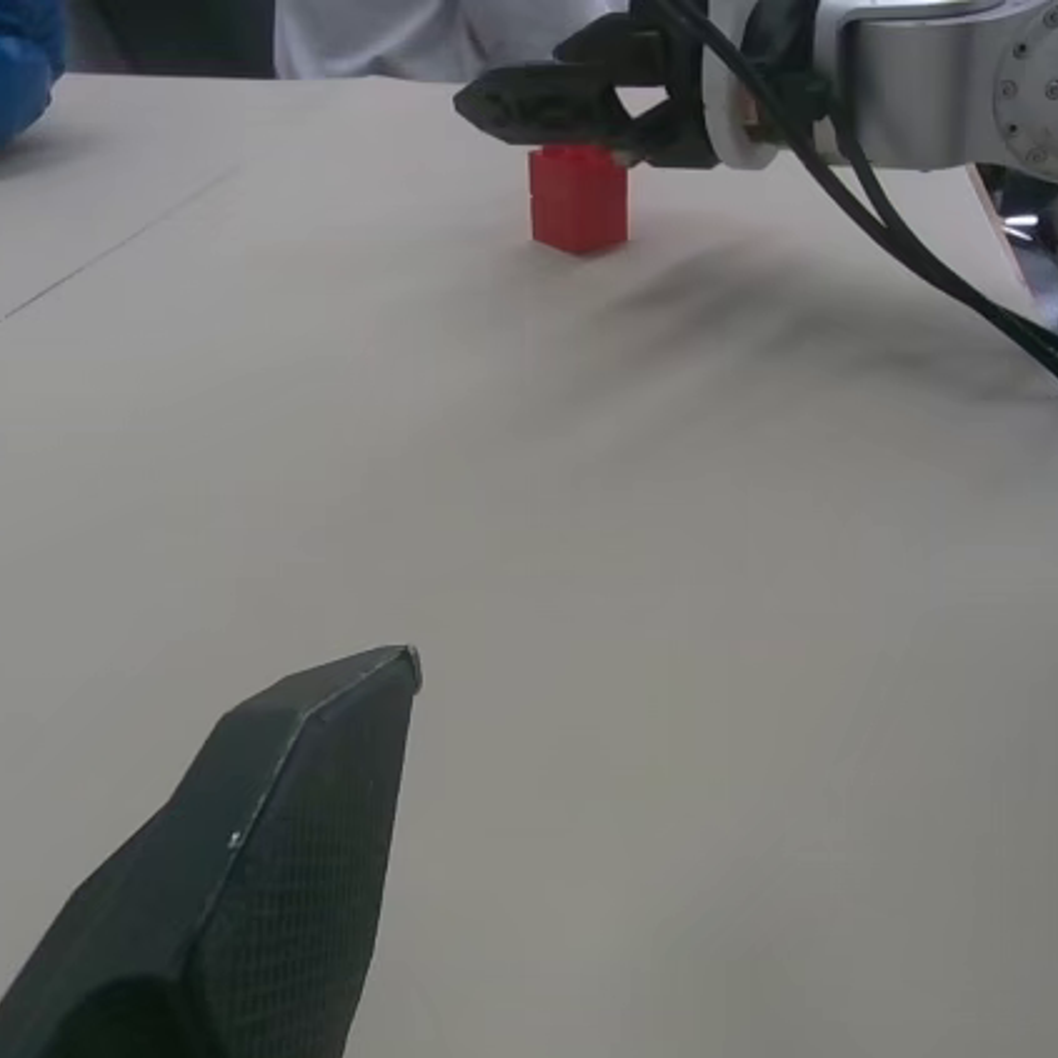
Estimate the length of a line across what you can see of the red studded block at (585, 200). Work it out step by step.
Actual span ~ 3.8 cm
Edge pixels: (531, 200), (626, 200)
Span in the image = 626 - 531 = 95 px
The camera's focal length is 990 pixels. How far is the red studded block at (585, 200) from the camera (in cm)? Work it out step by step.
Distance = focal length * actual span / span in the image = 990 * 3.8 / 95 = 39.6 cm
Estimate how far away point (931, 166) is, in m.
0.327
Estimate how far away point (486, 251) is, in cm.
39.6
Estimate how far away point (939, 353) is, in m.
0.328
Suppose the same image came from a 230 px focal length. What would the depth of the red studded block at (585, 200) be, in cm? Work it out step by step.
Distance = focal length * actual span / span in the image = 230 * 3.8 / 95 = 9.2 cm
